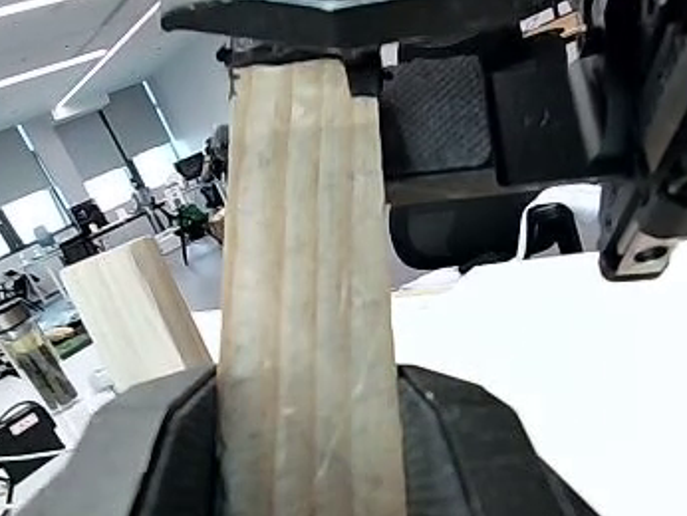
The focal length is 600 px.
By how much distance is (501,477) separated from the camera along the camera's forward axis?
62 millimetres

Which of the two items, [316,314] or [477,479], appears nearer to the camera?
[477,479]

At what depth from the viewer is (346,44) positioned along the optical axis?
0.103 m

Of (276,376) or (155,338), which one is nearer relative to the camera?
(276,376)

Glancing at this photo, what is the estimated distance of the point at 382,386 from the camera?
0.088 metres

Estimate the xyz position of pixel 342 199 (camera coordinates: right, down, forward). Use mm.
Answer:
(0, -10, 103)

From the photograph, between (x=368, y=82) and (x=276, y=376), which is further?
(x=368, y=82)

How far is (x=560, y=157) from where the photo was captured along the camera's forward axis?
0.136 meters

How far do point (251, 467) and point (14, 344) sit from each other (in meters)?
0.942

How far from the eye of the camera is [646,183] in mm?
120

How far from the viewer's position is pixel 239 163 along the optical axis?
106 mm

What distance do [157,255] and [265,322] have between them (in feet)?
0.476

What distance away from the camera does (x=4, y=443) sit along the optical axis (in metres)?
0.694

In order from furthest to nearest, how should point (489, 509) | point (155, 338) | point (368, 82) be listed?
1. point (155, 338)
2. point (368, 82)
3. point (489, 509)

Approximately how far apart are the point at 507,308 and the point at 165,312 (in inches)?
18.38

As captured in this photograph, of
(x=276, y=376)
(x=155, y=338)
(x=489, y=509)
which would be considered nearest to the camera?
(x=489, y=509)

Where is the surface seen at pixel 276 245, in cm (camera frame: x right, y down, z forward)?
(-1.1, -0.2, 9.9)

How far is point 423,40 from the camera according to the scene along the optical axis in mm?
102

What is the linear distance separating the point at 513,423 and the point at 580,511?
0.014 m

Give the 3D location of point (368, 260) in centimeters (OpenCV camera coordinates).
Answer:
(0.4, 0.1, 9.8)

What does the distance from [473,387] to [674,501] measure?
0.303 meters

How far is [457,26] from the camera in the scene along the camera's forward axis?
10.0 cm

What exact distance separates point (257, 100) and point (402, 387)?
2.27 inches
